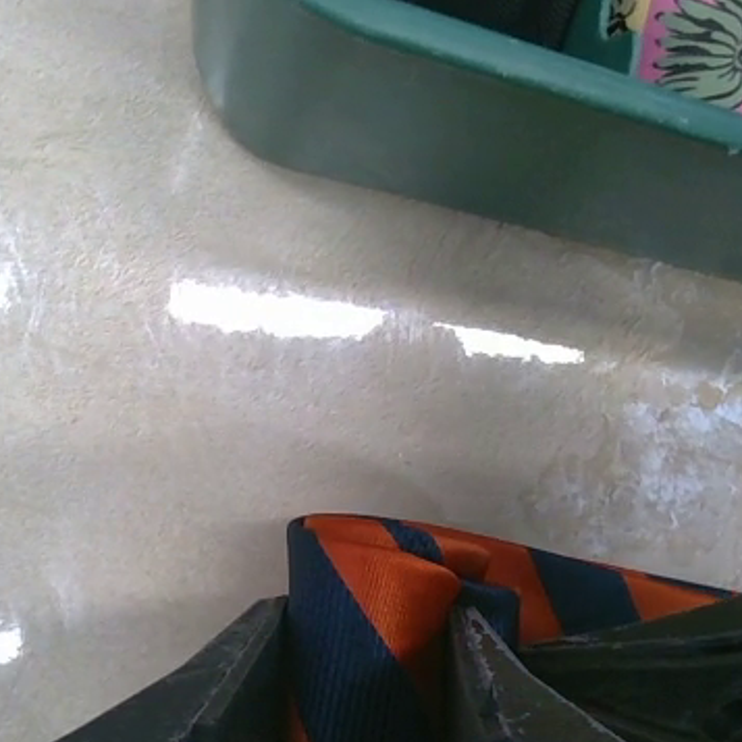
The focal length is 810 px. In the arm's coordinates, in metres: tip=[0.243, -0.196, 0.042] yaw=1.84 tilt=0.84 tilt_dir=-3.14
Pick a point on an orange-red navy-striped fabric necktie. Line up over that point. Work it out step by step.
Orange-red navy-striped fabric necktie: at (379, 585)
Going straight down, the gripper lands at: (367, 626)
Error right in the image: about -0.004 m
Error up in the image: about 0.012 m
Image right, in the arm's axes = (cos(yaw), sin(yaw)) = (cos(1.84), sin(1.84)) = (-0.266, 0.964)
Image up, in the arm's axes = (-sin(yaw), cos(yaw)) = (-0.964, -0.266)
Move = error right * image right + error up * image up = -0.004 * (-0.266, 0.964) + 0.012 * (-0.964, -0.266) = (-0.011, -0.007) m
Target = tip + move = (0.243, -0.196) + (-0.011, -0.007) = (0.232, -0.203) m
Length of the move = sqrt((-0.011)^2 + (-0.007)^2) = 0.013 m
Already lined up (within 0.02 m)? 0.013 < 0.02, so yes
